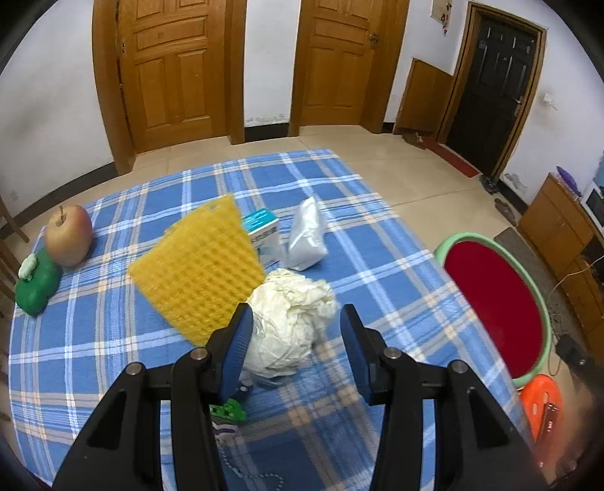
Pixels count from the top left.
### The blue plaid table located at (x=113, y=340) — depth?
0.139 m

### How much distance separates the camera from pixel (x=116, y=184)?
1.187 m

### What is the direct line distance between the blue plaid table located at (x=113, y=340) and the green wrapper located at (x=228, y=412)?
0.120 m

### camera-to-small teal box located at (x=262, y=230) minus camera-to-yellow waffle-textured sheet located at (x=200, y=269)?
0.039 m

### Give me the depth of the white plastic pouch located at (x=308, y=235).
0.189 m

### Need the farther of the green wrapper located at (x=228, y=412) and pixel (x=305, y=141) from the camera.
pixel (x=305, y=141)

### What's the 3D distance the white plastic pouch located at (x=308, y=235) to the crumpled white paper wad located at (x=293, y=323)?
0.087 m

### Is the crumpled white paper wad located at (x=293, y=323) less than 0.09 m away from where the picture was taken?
no

